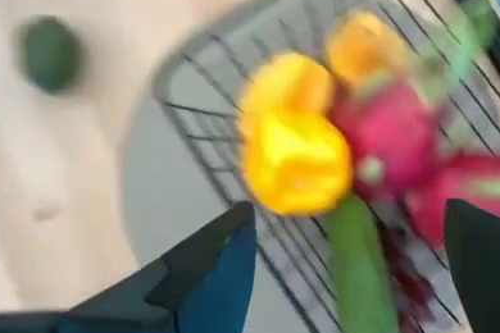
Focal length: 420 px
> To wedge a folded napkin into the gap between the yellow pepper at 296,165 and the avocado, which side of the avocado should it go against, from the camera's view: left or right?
right
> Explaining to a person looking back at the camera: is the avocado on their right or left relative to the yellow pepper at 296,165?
right
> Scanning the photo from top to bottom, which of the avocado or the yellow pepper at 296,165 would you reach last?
the yellow pepper
